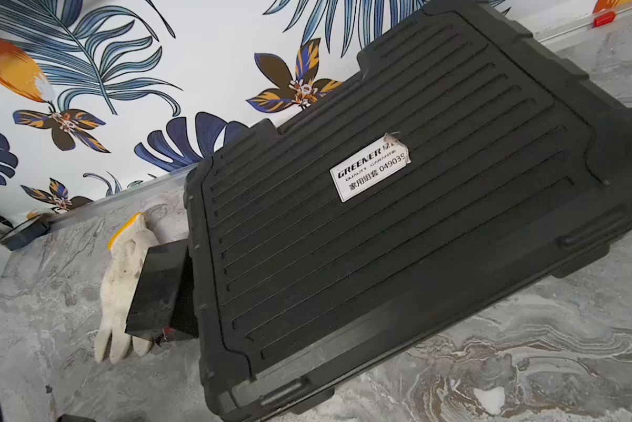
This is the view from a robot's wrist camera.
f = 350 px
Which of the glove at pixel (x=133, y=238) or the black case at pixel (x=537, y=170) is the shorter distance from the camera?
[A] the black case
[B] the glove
A
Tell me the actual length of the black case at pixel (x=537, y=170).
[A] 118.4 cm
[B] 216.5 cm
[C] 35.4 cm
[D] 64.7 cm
C
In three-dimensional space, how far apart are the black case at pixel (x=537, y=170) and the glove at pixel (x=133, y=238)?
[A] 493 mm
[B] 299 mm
A
